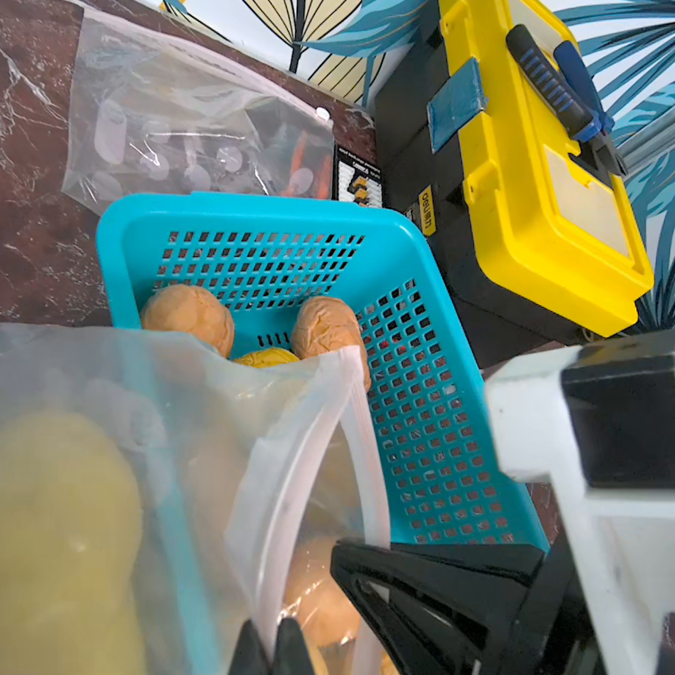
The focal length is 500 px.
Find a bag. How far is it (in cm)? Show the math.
Location: (179, 124)
Opposite edges: (69, 109), (331, 131)
Size in pixels = sqrt((331 - 69)^2 + (131 - 109)^2) = 263 px
Actual size: about 25.3 cm
Depth = focal length * actual size / size in pixels = 500 * 25.3 / 263 = 48.1 cm
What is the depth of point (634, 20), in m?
0.596
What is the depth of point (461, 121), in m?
0.440
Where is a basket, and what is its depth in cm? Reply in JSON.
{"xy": [267, 250], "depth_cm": 35.6}
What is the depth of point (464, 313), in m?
0.431
